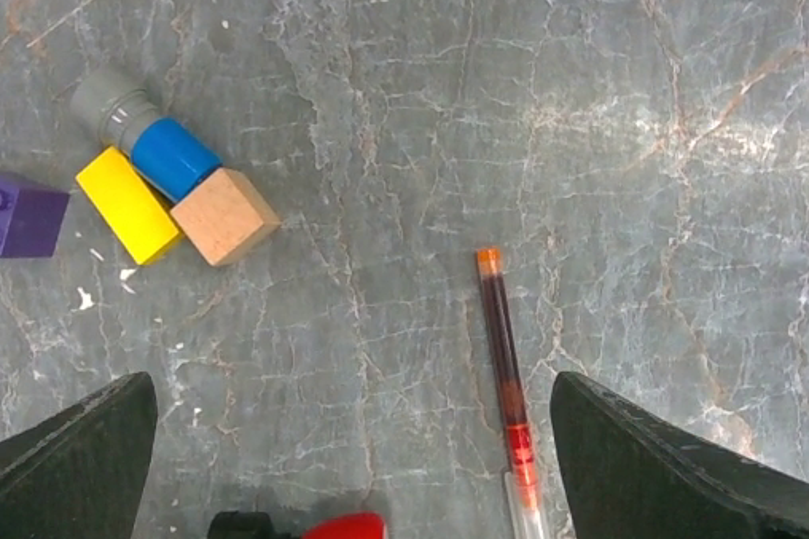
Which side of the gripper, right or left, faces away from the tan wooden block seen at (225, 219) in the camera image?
right
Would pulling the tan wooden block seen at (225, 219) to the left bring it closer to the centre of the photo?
no
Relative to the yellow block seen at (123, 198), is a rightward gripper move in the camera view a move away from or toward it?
away from
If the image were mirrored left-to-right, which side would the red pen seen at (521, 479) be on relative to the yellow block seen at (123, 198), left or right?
left
